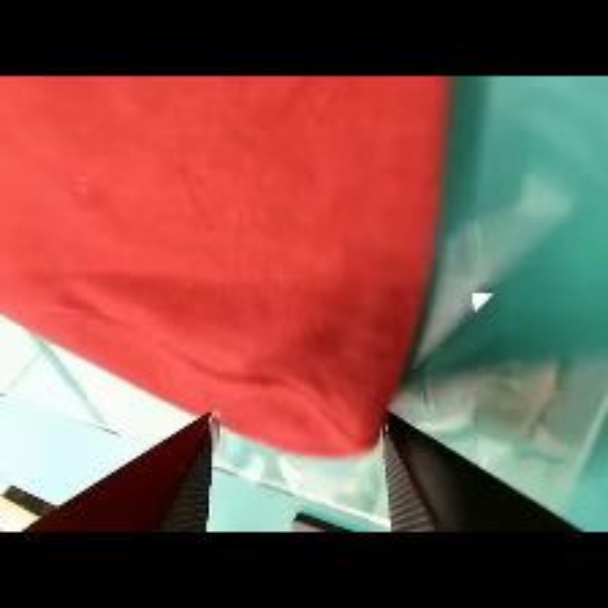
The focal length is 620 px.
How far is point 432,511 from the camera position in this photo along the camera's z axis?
123 millimetres

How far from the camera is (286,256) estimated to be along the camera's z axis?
15.3cm

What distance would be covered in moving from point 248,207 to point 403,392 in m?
0.068

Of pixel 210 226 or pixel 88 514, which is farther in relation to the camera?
pixel 210 226

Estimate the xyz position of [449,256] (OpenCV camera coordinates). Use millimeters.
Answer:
(41, -18, 136)

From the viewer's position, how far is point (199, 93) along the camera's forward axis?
13.3 cm

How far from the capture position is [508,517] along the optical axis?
0.349 feet

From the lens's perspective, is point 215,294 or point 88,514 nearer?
point 88,514

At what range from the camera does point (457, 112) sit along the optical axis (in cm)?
11.3

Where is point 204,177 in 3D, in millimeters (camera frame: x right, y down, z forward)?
(-14, -38, 148)

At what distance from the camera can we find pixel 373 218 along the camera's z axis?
13.4 centimetres

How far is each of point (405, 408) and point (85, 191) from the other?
0.109 meters

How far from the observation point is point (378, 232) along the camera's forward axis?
5.37 inches

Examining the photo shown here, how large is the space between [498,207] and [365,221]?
0.090ft

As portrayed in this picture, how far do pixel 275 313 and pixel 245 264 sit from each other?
0.053 feet

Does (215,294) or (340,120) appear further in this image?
(215,294)

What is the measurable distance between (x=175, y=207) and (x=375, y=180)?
0.056 metres

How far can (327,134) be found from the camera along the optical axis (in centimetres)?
12.5

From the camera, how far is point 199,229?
161 mm

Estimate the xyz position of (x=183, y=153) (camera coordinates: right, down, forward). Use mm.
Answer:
(-19, -43, 146)

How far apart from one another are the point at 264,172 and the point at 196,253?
0.126ft
